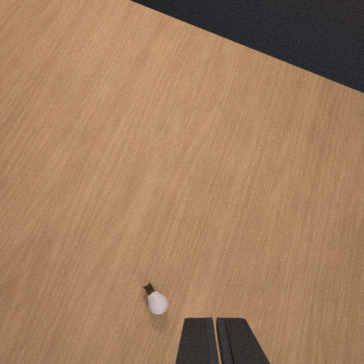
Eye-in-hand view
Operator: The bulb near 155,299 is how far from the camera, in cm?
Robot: About 35.0 cm.
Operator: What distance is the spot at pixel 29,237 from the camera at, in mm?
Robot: That's 369 mm.
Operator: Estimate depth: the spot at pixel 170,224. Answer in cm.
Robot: Approximately 40.1 cm.
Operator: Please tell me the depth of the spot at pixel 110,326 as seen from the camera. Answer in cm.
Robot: The depth is 35.2 cm.
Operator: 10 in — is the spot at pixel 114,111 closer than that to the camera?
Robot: no
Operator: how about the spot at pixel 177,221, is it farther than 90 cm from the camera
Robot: no
